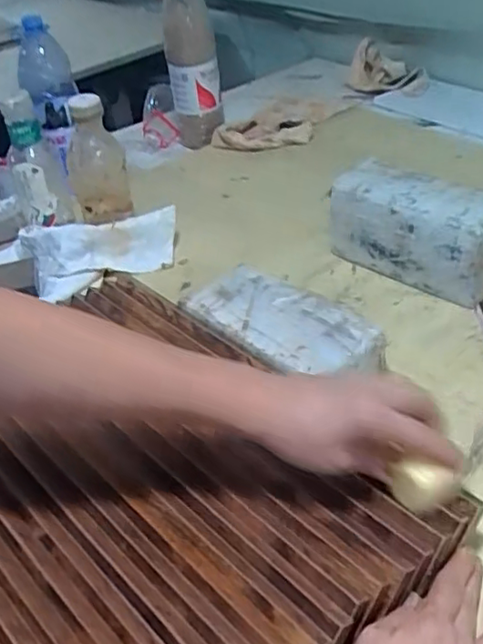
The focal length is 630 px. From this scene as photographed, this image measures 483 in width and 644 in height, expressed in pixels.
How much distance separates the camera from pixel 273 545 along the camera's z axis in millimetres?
447

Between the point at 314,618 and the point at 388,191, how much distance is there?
49.7 centimetres

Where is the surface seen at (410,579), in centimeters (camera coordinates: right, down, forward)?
(11.7, 17.8, 43.0)

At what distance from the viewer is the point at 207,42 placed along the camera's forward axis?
1.123 metres

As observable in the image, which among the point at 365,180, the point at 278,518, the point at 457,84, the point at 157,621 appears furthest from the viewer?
the point at 457,84

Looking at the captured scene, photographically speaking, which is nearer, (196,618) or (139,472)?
(196,618)

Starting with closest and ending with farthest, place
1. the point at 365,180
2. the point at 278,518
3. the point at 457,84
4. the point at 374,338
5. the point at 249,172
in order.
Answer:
the point at 278,518, the point at 374,338, the point at 365,180, the point at 249,172, the point at 457,84

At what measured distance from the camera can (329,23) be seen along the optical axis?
53.56 inches

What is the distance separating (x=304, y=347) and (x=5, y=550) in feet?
1.014

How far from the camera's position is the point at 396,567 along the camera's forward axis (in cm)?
42.3

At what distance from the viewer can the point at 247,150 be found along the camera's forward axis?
109.6cm

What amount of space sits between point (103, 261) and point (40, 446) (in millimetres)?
350

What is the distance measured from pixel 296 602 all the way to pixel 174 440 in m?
0.175

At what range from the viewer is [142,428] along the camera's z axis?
1.764ft

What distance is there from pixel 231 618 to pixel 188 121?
36.98 inches

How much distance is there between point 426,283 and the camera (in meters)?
0.746

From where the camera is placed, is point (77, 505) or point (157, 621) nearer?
point (157, 621)

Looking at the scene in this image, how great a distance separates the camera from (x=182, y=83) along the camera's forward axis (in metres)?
1.108

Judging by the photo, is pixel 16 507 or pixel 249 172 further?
pixel 249 172

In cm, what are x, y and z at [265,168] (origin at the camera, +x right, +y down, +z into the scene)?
(4.0, -25.1, 104.1)

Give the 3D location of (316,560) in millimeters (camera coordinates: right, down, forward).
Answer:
(53, 167, 435)

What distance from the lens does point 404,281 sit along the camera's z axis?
2.524 feet

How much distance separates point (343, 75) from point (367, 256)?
28.57 inches
